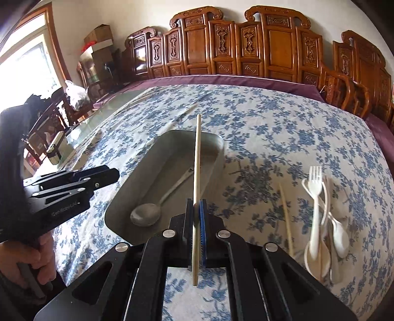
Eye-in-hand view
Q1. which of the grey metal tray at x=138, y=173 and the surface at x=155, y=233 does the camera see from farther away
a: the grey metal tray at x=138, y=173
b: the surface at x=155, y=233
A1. a

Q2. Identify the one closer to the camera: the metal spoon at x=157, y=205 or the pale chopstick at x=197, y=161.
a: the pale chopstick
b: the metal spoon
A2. a

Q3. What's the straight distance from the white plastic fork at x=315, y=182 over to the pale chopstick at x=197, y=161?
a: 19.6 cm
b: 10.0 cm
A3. a

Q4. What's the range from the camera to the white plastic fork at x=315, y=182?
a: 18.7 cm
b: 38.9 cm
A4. a

